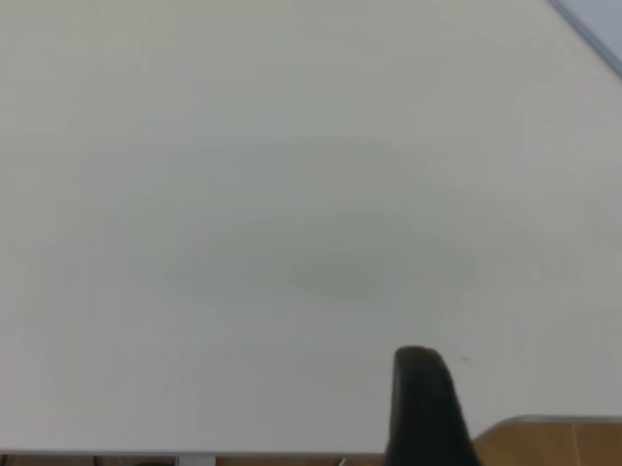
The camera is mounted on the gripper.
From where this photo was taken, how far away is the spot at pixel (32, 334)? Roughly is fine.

Roughly 48 cm.

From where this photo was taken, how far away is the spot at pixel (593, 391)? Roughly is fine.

Roughly 46 cm.

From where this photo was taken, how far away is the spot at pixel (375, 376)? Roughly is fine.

Roughly 46 cm.

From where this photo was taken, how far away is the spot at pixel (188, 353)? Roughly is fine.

Roughly 47 cm.

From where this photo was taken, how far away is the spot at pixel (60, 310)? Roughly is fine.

Roughly 48 cm.

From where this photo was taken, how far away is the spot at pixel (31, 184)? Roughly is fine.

Roughly 53 cm.

